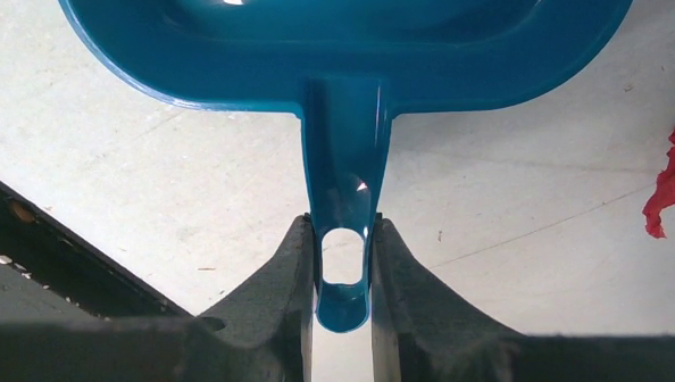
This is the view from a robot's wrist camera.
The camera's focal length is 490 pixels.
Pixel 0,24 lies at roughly 0.125 m from the camera.
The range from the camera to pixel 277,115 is 0.152 m.
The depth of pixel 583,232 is 0.206 m.
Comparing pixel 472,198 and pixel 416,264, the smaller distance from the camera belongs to pixel 416,264.
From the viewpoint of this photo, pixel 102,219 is 0.177 m away.
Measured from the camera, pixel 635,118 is 0.165 m away.
